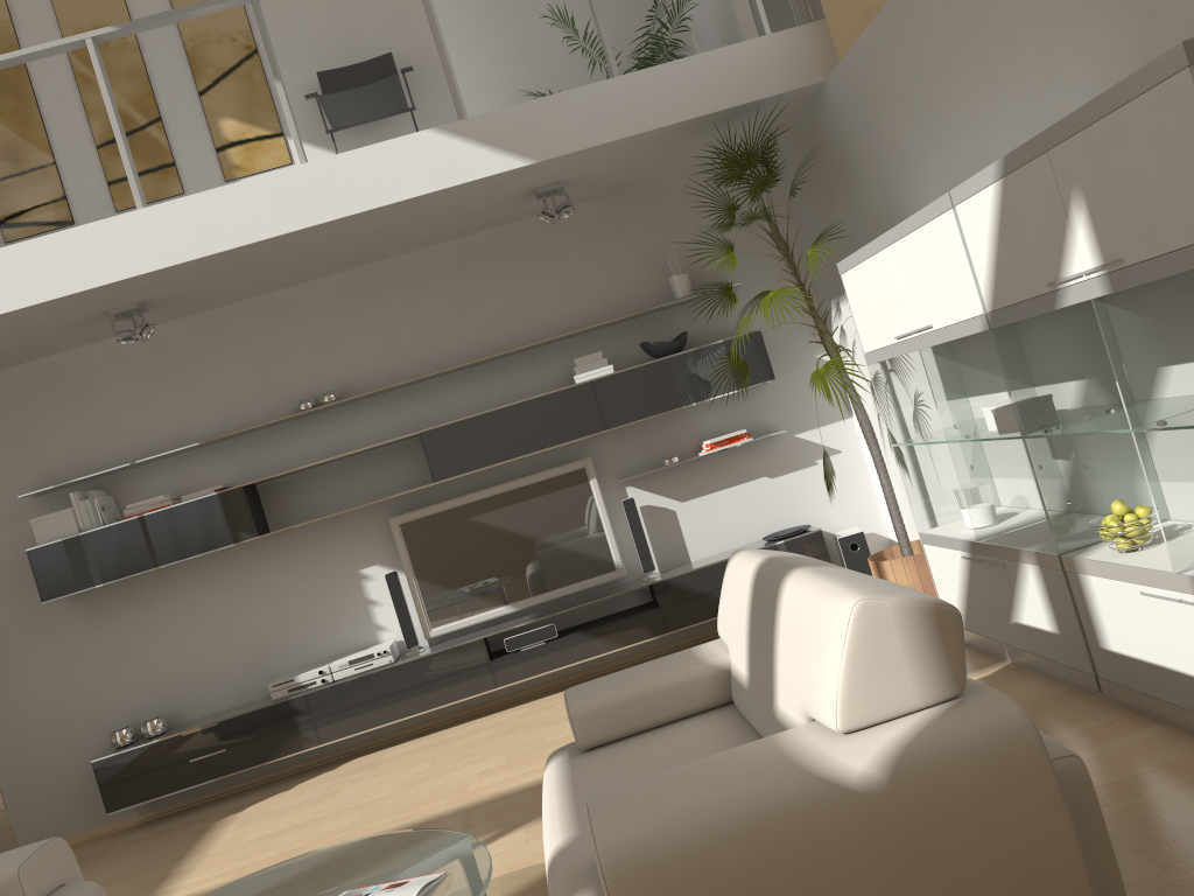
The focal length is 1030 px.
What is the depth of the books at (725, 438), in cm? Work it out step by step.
Edge pixels: (702, 446), (747, 434)
Physical size ≈ 27.7 cm
Apparent size = √((747 - 702)² + (446 - 434)²) = 47 px
Depth = focal length · physical size / apparent size = 1030 · 27.7 / 47 = 607.0 cm
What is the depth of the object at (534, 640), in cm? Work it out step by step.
Edge pixels: (504, 648), (557, 630)
Physical size ≈ 31.7 cm
Apparent size = √((557 - 504)² + (648 - 630)²) = 56 px
Depth = focal length · physical size / apparent size = 1030 · 31.7 / 56 = 583.1 cm
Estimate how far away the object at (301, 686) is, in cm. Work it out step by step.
Edge pixels: (270, 693), (330, 673)
Physical size ≈ 36.0 cm
Apparent size = √((330 - 270)² + (693 - 673)²) = 63 px
Depth = focal length · physical size / apparent size = 1030 · 36.0 / 63 = 588.6 cm
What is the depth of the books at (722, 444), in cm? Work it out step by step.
Edge pixels: (701, 448), (750, 435)
Physical size ≈ 29.4 cm
Apparent size = √((750 - 701)² + (448 - 435)²) = 51 px
Depth = focal length · physical size / apparent size = 1030 · 29.4 / 51 = 593.8 cm
